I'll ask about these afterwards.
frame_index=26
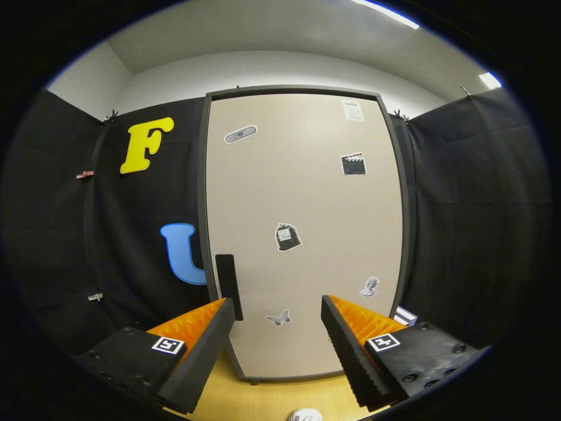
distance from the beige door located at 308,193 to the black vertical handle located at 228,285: 21 cm.
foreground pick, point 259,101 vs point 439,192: Point 259,101.
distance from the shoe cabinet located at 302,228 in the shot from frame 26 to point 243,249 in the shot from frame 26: 10 cm.
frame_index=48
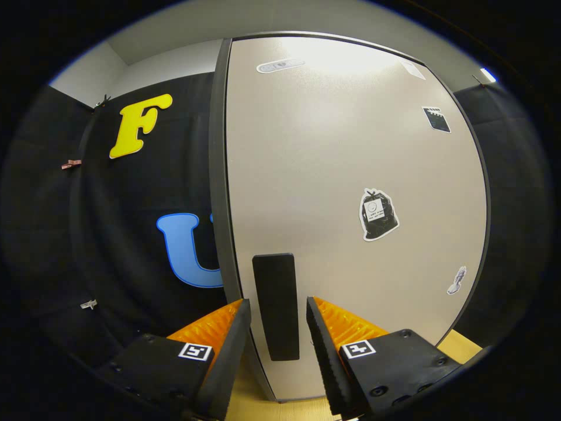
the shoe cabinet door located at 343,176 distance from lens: 15 cm.
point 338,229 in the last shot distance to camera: 15 cm.
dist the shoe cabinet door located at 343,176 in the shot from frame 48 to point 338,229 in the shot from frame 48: 5 cm.
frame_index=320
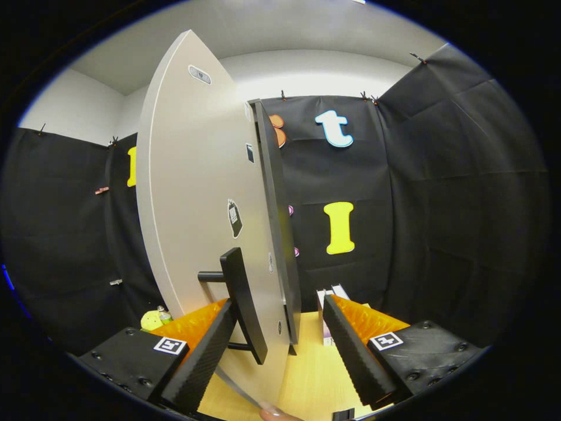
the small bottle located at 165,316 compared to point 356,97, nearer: The small bottle located at 165,316.
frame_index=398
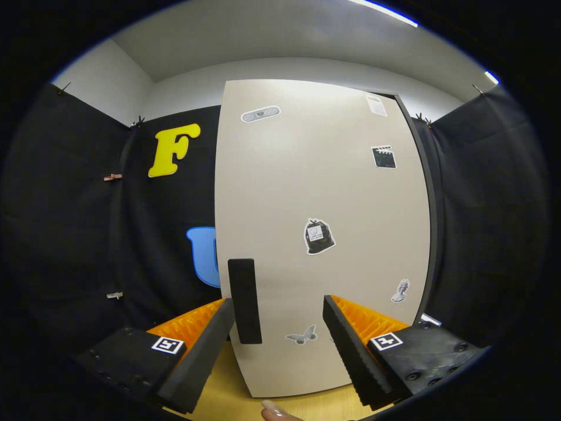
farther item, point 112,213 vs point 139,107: Point 139,107.
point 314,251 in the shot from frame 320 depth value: 89 cm.
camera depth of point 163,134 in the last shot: 77 cm.
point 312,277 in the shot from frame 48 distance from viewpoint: 15 cm.
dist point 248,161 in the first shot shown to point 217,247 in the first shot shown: 17 cm.
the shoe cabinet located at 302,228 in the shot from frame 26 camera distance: 29 cm.
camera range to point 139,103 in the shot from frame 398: 84 cm.
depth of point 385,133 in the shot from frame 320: 82 cm.
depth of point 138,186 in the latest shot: 73 cm.
